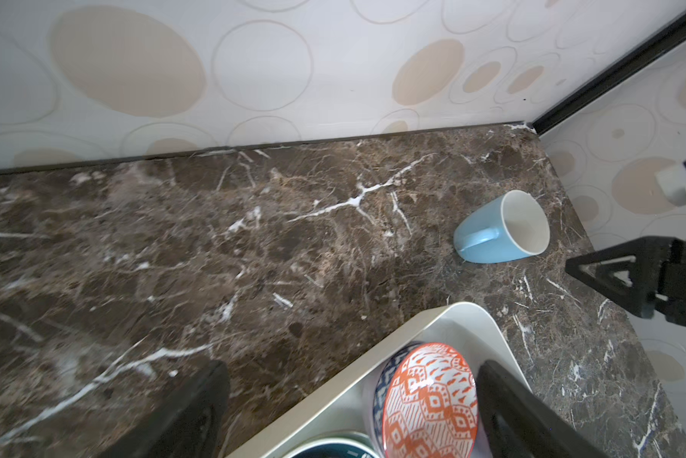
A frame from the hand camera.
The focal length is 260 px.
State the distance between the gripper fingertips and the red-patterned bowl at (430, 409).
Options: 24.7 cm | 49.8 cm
24.7 cm
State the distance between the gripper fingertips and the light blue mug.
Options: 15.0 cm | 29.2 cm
29.2 cm
